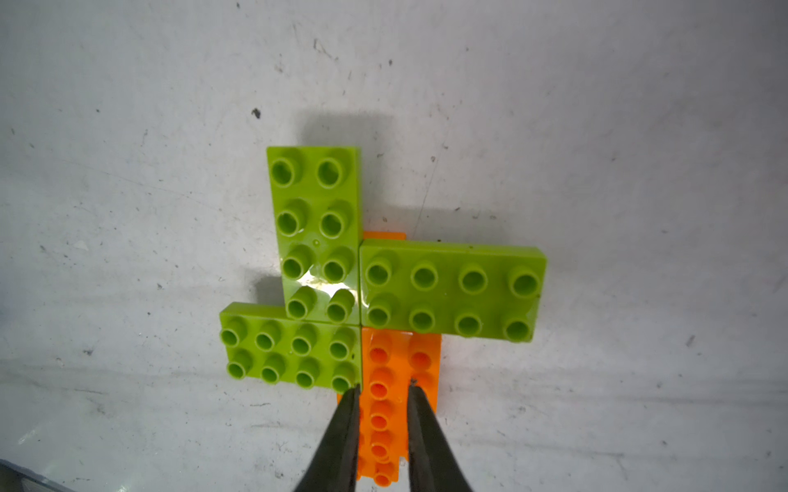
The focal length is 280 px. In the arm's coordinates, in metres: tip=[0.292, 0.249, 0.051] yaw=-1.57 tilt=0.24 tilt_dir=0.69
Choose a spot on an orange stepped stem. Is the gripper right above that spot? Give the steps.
Orange stepped stem: pixel (398, 383)
Spot straight below the gripper: (395, 364)
Offset right in the picture ≈ 0.001 m
Offset up in the picture ≈ -0.009 m
Picture right, in the arm's axes = (cos(yaw), sin(yaw)) = (cos(-1.57), sin(-1.57)) = (0.001, -1.000)
Picture up, in the arm's axes = (-sin(yaw), cos(yaw)) = (1.000, 0.001)
Move = offset right × picture right + offset up × picture up = 0.001 × (0.001, -1.000) + (-0.009) × (1.000, 0.001) = (-0.009, -0.001) m
Target = tip + move = (0.292, 0.249) + (-0.009, -0.001) = (0.283, 0.248) m
Distance to move = √((-0.009)² + (-0.001)²) = 0.009 m
Lined up (within 0.02 m)? 0.009 < 0.02, so yes
